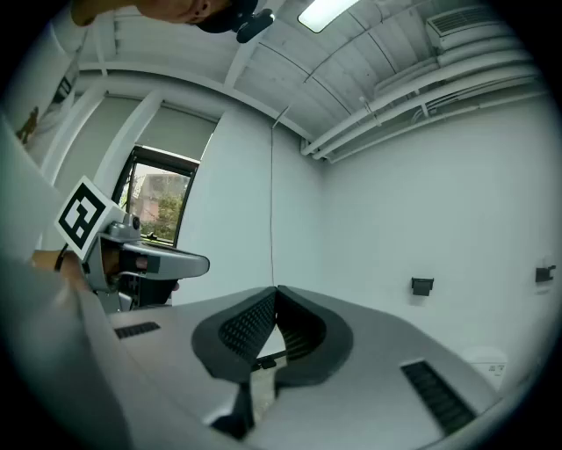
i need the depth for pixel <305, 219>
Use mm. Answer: approximately 1617 mm
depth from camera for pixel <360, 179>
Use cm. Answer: approximately 143.9 cm
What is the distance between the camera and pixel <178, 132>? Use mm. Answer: approximately 1094 mm
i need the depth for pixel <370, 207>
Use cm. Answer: approximately 127.4 cm
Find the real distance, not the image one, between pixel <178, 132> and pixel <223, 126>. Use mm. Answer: approximately 539 mm
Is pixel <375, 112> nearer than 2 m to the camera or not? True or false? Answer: true
